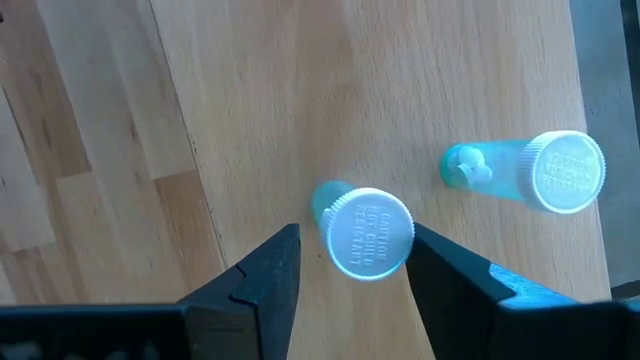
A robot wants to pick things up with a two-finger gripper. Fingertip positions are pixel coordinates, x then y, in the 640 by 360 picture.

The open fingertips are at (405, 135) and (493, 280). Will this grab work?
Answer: No

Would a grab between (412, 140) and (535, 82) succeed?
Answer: No

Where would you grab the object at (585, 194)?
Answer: [[496, 226], [511, 107]]

